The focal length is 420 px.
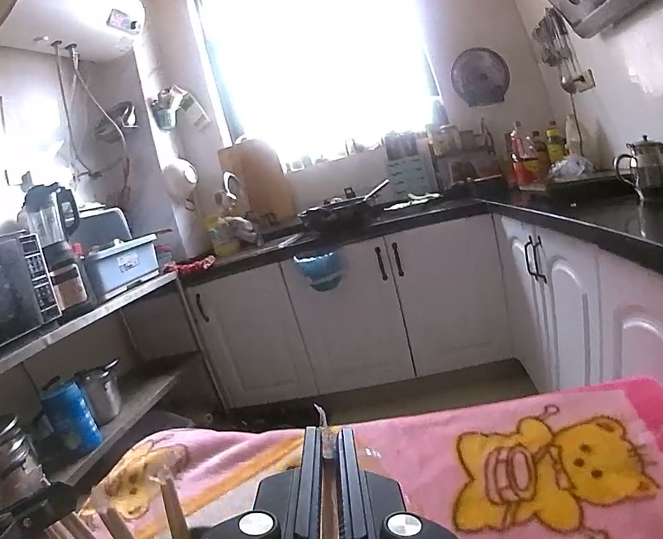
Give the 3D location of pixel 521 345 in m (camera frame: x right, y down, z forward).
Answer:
(0.701, 0.259, 1.411)

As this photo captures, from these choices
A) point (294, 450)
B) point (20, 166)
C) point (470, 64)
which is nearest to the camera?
point (294, 450)

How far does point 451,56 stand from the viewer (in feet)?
6.022

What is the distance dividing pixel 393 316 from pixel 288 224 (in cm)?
79.5

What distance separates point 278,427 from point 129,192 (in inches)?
52.18

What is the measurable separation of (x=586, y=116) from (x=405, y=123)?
35.45 inches

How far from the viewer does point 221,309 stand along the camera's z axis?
5.475 feet

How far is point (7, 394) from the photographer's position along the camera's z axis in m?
1.031

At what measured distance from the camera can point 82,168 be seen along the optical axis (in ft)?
5.465

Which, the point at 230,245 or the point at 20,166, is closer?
the point at 20,166

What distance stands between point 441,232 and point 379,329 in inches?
17.30

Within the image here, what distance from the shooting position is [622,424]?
0.360 m

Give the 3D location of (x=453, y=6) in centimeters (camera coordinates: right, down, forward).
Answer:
(61.4, -138.2, 178.2)

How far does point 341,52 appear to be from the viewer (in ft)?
6.659

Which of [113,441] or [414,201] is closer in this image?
[113,441]

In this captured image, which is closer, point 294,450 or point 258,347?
point 294,450

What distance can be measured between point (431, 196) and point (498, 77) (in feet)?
2.412

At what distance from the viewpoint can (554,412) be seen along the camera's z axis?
0.429m

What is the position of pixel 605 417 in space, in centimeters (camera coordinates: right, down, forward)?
(31.7, 15.6, 38.3)

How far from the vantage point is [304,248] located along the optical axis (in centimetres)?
156.5

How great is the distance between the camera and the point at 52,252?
3.486ft

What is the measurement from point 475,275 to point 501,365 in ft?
1.283

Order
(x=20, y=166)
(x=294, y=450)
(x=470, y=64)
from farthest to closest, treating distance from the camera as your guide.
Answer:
(x=470, y=64) → (x=20, y=166) → (x=294, y=450)
